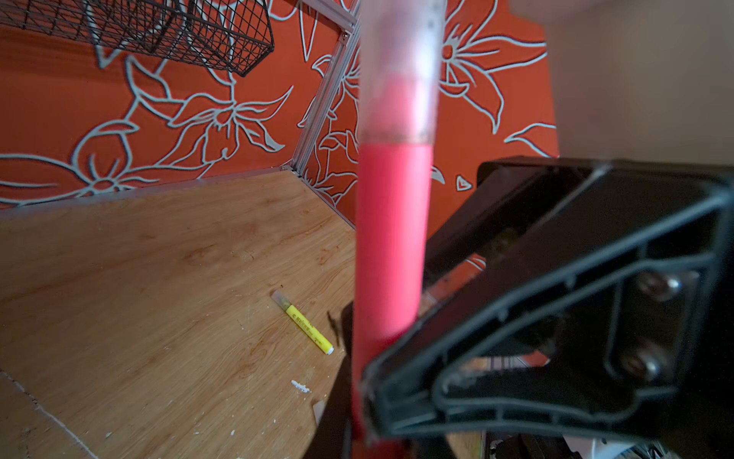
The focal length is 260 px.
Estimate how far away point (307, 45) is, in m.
0.59
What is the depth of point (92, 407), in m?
0.26
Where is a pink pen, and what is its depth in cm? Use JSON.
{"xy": [393, 70], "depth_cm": 4.4}
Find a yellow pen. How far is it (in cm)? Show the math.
Pixel: (279, 298)
Opposite edges: (273, 292), (331, 352)
Apparent span = √((331 − 273)² + (352 − 292)²) = 83 px
Physical span ≈ 13.5 cm
Depth = focal length × physical span ÷ apparent span = 260 × 13.5 ÷ 83 = 42.3 cm
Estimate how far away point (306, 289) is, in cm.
49.2
